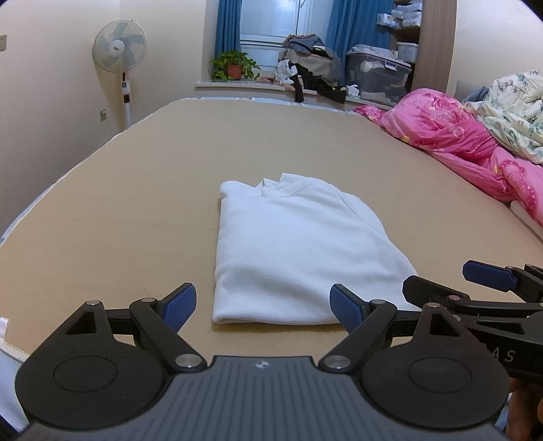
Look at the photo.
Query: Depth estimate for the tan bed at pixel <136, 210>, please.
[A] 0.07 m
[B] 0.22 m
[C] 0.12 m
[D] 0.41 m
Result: [D] 0.41 m
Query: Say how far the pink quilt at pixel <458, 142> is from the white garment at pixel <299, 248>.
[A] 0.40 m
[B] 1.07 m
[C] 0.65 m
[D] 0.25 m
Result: [B] 1.07 m
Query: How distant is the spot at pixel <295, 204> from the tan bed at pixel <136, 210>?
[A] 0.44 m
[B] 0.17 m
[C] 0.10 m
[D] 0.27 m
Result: [D] 0.27 m
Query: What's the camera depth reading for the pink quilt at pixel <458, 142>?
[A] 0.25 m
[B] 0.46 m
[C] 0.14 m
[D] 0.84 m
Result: [D] 0.84 m
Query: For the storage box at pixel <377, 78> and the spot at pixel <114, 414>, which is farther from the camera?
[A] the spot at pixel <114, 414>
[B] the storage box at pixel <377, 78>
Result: [B] the storage box at pixel <377, 78>
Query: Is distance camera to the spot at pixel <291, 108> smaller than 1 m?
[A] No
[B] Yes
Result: [A] No
